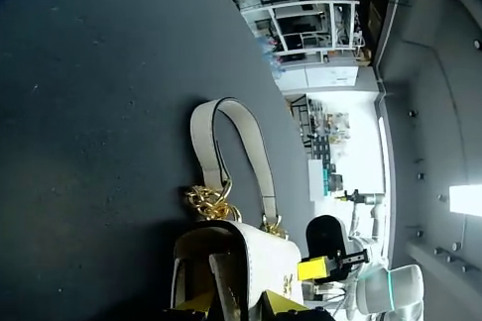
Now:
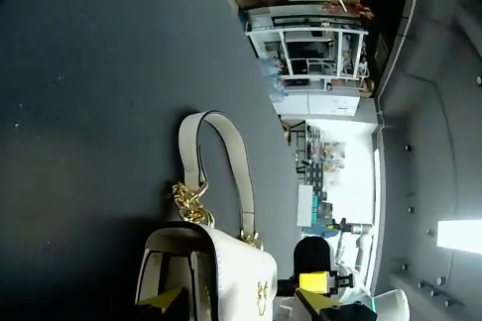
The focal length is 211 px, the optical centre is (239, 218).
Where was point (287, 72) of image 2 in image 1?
[281, 49]
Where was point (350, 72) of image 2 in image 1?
[346, 43]
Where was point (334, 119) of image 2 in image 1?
[335, 90]
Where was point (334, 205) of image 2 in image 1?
[344, 176]
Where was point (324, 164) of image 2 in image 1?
[330, 136]
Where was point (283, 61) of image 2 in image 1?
[276, 38]
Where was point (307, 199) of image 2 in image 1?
[318, 173]
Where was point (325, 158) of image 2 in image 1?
[330, 129]
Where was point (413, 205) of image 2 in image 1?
[422, 171]
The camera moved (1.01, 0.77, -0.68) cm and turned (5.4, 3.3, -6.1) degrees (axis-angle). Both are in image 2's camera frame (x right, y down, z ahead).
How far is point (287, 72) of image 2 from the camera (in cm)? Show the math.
Same point in image 1: (281, 49)
Lens distortion: too large to triangulate
Depth ≈ 331.4 cm
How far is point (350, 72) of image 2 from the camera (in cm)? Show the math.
Same point in image 1: (346, 43)
Lens distortion: too large to triangulate
Depth ≈ 303.6 cm
